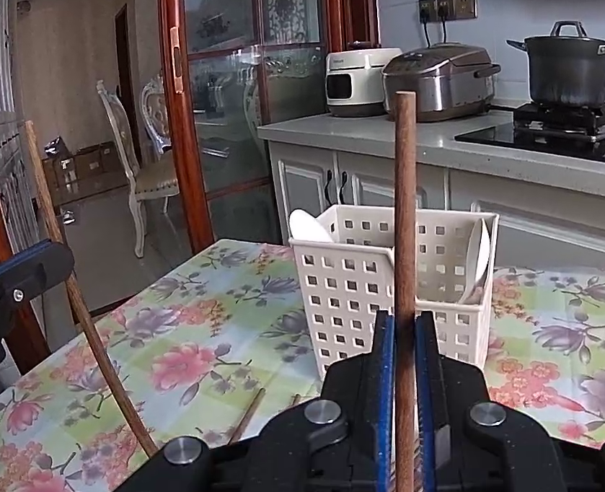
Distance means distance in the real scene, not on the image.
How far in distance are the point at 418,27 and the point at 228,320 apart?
1.402 meters

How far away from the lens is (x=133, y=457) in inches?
13.39

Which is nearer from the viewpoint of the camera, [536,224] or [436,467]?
[436,467]

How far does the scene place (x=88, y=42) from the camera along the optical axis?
495.0 centimetres

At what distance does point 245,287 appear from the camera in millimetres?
608

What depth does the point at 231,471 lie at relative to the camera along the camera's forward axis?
75 mm

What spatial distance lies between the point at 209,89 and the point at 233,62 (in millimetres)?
137

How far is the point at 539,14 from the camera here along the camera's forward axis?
106.9cm

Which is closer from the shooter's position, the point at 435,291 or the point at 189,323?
the point at 435,291

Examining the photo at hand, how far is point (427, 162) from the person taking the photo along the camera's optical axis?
890mm

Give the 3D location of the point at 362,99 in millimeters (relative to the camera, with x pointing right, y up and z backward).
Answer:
(180, 462, -1351)

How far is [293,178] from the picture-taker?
1424 mm

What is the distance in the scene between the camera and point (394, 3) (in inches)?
60.46

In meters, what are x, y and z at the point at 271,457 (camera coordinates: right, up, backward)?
(-0.007, -0.036, -0.071)

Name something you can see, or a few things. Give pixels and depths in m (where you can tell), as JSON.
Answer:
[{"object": "white basket", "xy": [356, 288], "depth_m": 0.335}, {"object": "upright chopstick", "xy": [404, 203]}]

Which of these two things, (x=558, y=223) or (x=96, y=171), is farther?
(x=96, y=171)

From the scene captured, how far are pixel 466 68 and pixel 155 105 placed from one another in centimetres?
285.8

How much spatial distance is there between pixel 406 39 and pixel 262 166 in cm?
74.9
